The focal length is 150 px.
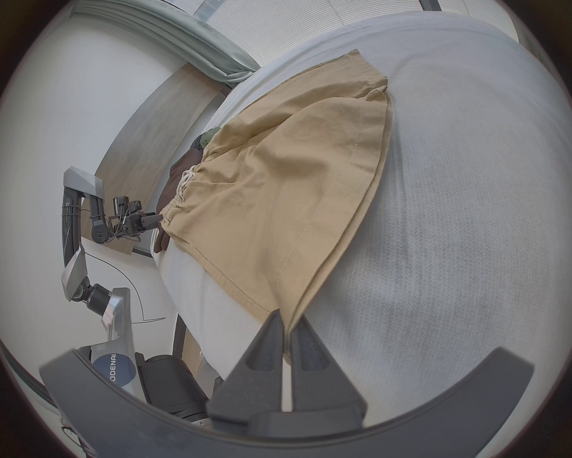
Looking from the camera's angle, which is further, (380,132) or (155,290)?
(155,290)

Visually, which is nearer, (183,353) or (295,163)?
(295,163)

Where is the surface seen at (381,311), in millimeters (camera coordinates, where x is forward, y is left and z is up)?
(83, -62, -53)

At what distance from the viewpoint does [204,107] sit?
89.2cm

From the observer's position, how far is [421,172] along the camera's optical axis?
0.294ft

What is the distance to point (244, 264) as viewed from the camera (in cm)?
16.2

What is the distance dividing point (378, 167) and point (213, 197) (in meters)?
0.24

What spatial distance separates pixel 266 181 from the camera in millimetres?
175

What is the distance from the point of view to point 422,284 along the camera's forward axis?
7.2 cm

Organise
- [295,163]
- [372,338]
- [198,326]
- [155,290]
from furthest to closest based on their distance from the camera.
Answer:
[155,290] > [198,326] > [295,163] > [372,338]

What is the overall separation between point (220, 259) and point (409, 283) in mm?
199

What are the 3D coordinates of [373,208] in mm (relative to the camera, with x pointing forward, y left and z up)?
(108, -67, 16)

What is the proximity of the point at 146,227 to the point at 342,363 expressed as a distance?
1.657 ft

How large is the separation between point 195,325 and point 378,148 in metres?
0.33

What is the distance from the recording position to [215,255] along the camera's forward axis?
0.20 meters

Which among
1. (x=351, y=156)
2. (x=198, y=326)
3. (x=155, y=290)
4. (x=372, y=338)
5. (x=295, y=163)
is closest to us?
(x=372, y=338)

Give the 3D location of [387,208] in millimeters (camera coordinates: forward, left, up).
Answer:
(101, -75, 16)

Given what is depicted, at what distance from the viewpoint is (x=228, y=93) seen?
1019 millimetres

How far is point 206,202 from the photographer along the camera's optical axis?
24.8cm

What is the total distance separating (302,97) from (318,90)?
2.2cm

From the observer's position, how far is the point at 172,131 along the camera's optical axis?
76.9cm

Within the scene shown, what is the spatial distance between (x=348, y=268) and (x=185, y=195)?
1.218 ft

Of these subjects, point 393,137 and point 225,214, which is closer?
point 393,137
